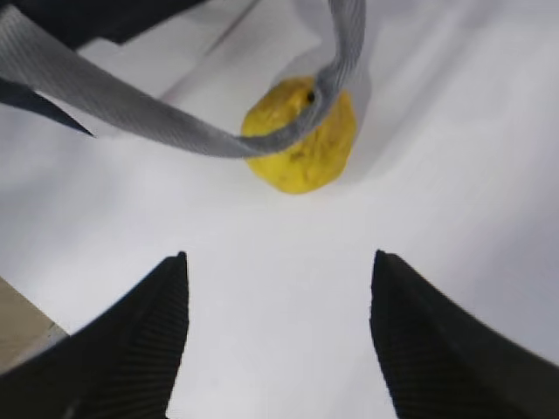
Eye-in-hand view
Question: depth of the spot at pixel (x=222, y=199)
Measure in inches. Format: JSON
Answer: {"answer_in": 14.1}

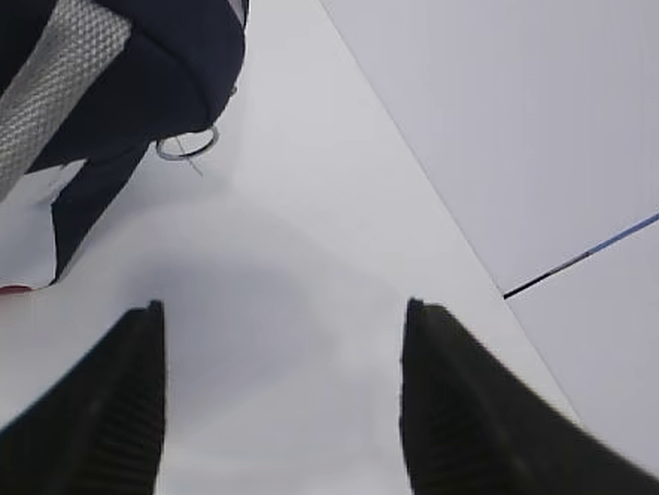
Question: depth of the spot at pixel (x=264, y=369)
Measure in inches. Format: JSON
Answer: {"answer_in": 16.6}

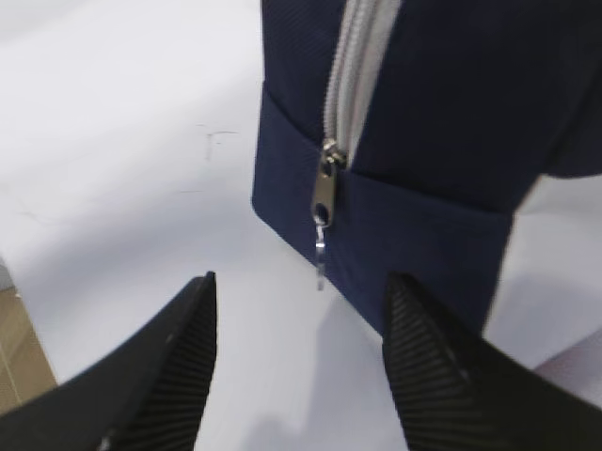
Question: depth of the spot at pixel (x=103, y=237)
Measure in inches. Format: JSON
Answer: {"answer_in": 10.6}

